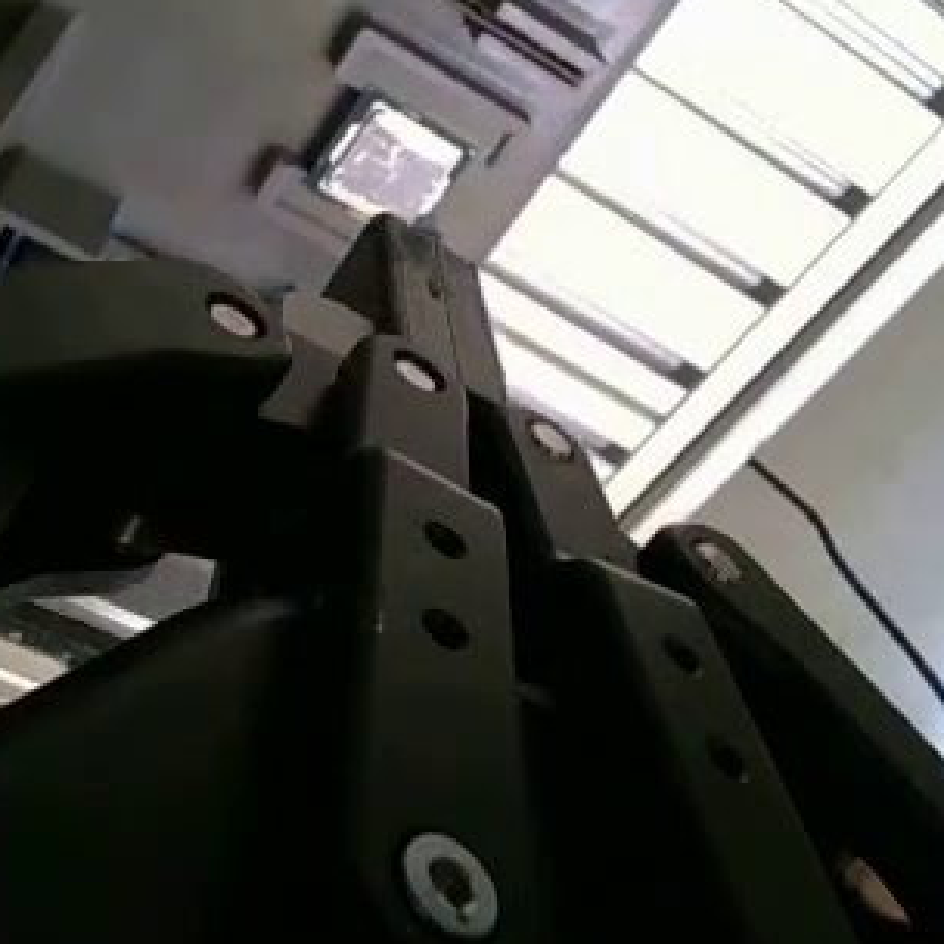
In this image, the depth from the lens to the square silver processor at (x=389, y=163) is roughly 35.5 centimeters.
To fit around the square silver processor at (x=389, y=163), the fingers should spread 3.5 centimeters.
